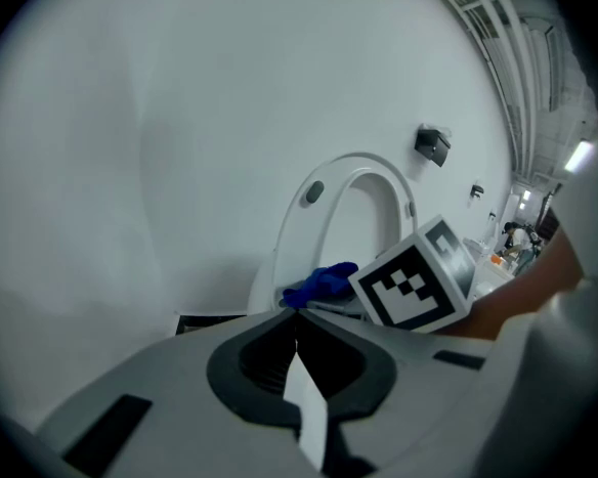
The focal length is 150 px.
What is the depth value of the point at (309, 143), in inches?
17.3in.
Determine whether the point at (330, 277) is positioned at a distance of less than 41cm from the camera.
Yep.
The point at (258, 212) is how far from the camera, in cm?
49.5cm.
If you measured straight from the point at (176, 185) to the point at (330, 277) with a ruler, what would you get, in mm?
498mm.
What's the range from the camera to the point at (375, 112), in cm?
43.4cm.
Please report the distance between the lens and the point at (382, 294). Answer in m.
0.099m.
